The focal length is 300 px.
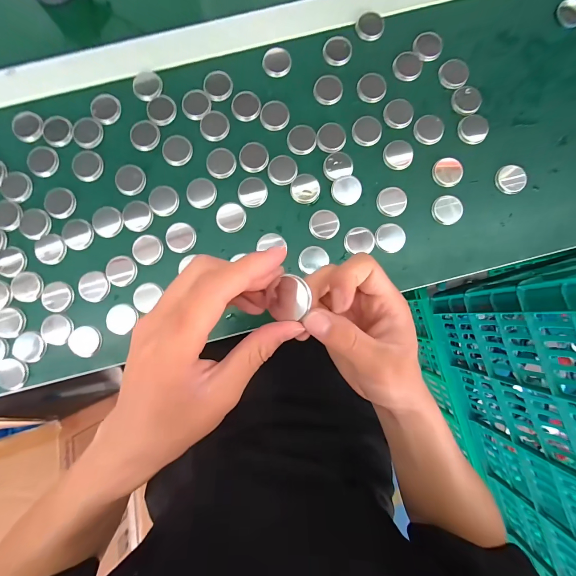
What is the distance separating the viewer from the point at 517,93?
1.047 feet

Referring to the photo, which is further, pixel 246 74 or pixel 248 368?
pixel 246 74

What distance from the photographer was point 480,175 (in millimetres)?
316

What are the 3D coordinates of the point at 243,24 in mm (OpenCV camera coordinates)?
(-49, -290, 326)

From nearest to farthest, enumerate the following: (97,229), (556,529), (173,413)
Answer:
(173,413) → (97,229) → (556,529)

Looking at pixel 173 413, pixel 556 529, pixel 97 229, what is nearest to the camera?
pixel 173 413

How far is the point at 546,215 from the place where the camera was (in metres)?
0.316

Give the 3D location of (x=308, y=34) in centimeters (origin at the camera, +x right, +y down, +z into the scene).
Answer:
(2.2, -28.1, 32.9)

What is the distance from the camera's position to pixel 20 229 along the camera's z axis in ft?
1.005

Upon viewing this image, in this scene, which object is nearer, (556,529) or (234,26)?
(234,26)

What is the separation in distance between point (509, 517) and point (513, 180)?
660mm

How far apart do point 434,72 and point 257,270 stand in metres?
0.329

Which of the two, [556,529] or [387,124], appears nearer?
[387,124]

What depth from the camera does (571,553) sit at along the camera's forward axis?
0.445 meters

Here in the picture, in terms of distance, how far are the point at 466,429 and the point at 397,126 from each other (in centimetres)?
60.0

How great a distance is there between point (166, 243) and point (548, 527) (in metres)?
0.714

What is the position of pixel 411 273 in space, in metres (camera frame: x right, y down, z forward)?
(0.129, -0.015, 0.308)

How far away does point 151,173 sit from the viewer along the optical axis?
0.314 m

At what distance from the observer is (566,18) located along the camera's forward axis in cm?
32.7

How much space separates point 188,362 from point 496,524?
1.134 ft

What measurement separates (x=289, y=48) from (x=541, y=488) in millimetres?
718

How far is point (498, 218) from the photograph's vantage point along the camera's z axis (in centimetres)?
31.5

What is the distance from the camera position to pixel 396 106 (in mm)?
318
